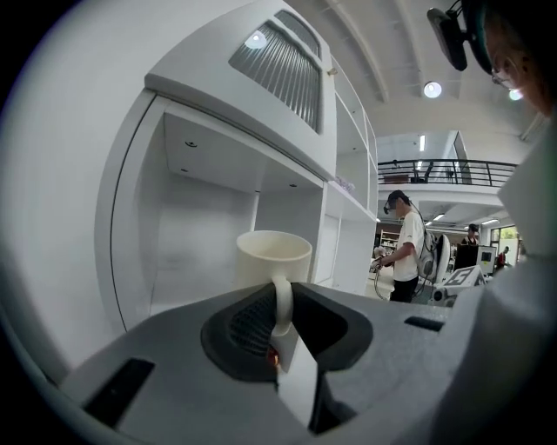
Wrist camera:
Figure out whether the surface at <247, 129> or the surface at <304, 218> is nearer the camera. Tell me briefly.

Going with the surface at <247, 129>.

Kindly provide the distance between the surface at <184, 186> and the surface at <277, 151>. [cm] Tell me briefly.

Approximately 25.9 cm.

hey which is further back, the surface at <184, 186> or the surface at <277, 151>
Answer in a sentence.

The surface at <184, 186> is more distant.

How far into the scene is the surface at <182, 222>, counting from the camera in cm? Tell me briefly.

Roughly 28.0 cm from the viewpoint.

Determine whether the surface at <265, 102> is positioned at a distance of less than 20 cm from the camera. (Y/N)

Y.

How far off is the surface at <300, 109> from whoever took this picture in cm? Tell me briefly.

Somewhere near 16.6 cm.

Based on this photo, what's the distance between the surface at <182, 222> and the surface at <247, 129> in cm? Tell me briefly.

Around 27.7 cm, point to point.

